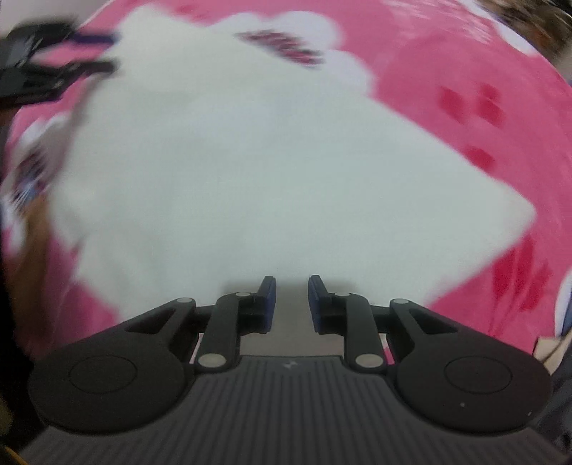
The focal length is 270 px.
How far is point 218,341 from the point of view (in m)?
0.066

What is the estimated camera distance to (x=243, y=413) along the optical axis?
0.043 metres

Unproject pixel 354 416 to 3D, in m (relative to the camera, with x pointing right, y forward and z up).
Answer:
(0.013, 0.042, -0.037)

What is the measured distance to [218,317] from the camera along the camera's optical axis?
78mm

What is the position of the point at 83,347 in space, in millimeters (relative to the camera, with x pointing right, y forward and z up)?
(-57, 51, -32)

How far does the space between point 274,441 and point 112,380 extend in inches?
1.54

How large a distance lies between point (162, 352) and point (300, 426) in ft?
0.129

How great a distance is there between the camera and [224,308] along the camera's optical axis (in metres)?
0.083

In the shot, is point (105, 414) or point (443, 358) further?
point (443, 358)

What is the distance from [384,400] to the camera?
46mm

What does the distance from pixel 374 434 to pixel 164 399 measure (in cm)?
4.3

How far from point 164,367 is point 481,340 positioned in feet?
0.281

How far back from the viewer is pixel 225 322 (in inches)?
2.96

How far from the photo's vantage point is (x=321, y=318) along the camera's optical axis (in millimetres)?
94

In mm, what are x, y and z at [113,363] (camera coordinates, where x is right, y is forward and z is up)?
(-44, 49, -33)

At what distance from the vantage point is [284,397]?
4.8 cm

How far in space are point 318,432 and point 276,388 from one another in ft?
0.046

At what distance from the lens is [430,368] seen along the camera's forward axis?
2.06 inches
